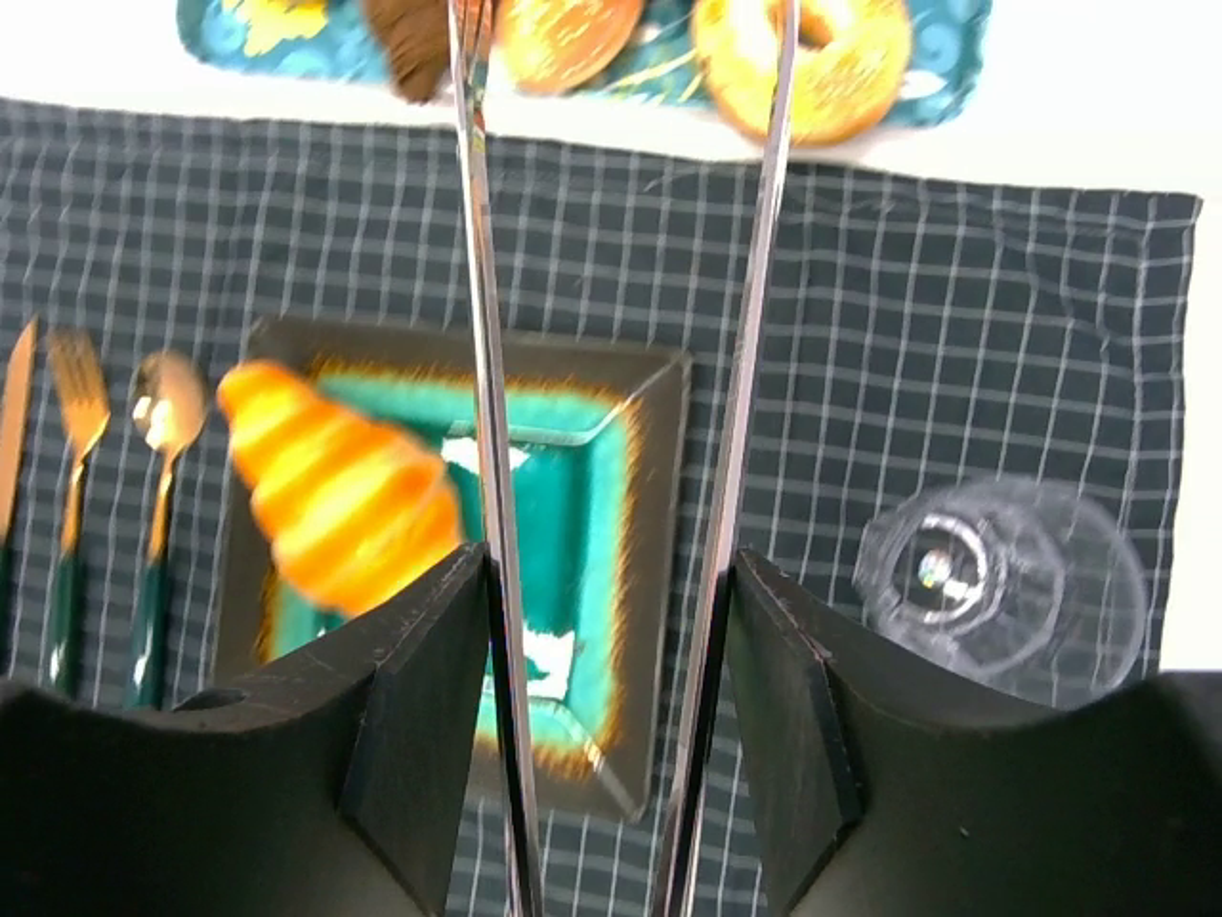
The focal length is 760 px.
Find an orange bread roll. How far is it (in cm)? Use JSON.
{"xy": [558, 42], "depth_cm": 30.9}
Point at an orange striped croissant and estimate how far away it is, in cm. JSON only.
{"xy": [354, 505], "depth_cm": 29.9}
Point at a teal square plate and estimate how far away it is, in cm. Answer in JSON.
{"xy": [596, 409], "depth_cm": 33.4}
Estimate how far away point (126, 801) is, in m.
0.04
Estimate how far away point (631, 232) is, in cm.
34.5
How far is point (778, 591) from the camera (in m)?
0.11
